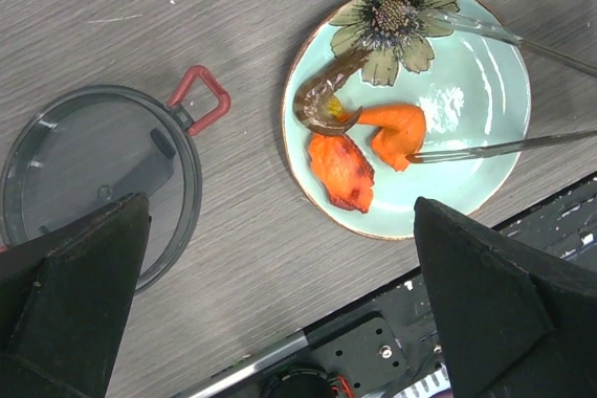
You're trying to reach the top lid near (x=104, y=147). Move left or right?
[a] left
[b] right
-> a
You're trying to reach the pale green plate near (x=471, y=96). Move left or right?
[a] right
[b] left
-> a
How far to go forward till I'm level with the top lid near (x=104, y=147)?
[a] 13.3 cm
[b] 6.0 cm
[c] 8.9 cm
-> a
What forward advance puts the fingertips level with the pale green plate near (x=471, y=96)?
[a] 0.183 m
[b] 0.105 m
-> a
